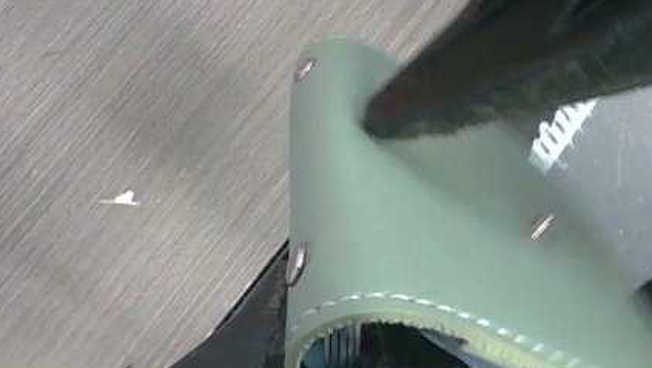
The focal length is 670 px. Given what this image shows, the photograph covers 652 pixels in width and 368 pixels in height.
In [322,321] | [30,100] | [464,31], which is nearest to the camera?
[322,321]

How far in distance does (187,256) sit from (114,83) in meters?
0.116

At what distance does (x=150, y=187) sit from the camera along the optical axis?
41.5 cm

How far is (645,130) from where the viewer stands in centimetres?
57.0

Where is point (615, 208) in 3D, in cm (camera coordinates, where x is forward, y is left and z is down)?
(56.3, -24.7, 2.1)

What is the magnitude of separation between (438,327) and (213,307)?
1.182 ft

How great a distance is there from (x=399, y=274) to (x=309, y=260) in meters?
0.015

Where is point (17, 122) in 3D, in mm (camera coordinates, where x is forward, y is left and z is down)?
(383, 177, -35)

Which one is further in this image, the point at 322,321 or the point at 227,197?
the point at 227,197

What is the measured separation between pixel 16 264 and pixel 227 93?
0.534ft

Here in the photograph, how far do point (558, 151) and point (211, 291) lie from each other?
29.7 cm

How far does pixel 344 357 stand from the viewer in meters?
0.102

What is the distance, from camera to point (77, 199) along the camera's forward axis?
399 mm

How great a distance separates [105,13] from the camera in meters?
0.397

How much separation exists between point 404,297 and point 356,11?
39.1cm

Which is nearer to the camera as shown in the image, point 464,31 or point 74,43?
point 464,31

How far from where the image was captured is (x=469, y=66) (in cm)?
11.3

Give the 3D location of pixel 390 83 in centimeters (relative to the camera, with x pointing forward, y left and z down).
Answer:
(12.4, -1.2, -1.8)

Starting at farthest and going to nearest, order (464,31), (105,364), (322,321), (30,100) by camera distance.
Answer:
(105,364), (30,100), (464,31), (322,321)

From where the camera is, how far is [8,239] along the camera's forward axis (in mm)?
386

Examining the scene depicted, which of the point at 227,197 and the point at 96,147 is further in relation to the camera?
the point at 227,197

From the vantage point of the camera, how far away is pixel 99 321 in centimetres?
40.9

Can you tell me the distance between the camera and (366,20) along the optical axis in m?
0.462
